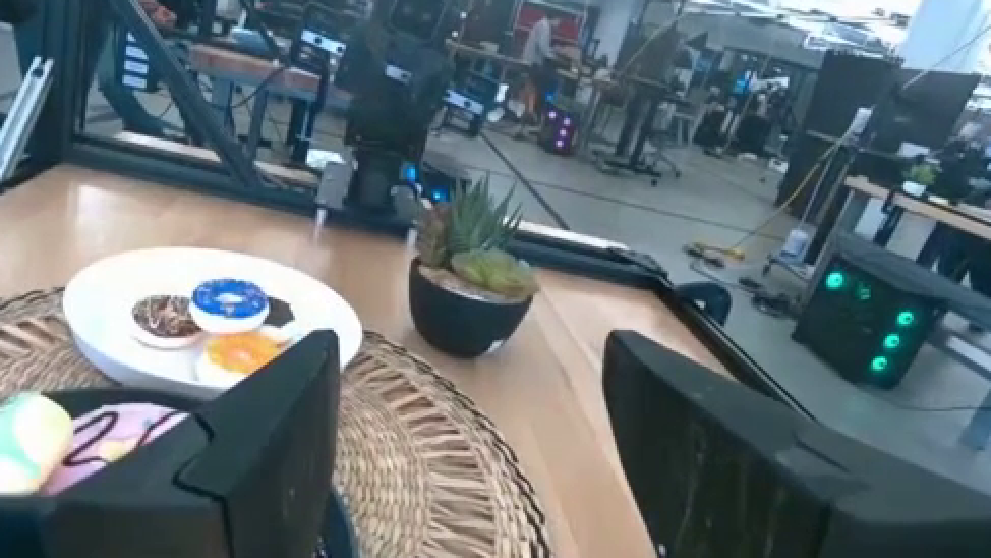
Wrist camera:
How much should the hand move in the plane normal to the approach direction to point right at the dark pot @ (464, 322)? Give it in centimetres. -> You'd move 3.7 centimetres right and 17.2 centimetres down.
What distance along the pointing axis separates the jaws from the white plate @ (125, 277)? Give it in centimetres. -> Looks like 33.7 centimetres.
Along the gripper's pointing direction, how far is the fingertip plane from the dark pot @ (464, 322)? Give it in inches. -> Looks like 14.3 inches.
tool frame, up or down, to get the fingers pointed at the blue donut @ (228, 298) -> Move down.
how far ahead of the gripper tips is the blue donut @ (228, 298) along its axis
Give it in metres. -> That'd be 0.292 metres.
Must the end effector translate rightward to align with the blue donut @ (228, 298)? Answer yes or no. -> No.
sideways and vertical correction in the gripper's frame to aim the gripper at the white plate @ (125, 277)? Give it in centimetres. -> Move 20.8 centimetres left and 12.4 centimetres down.
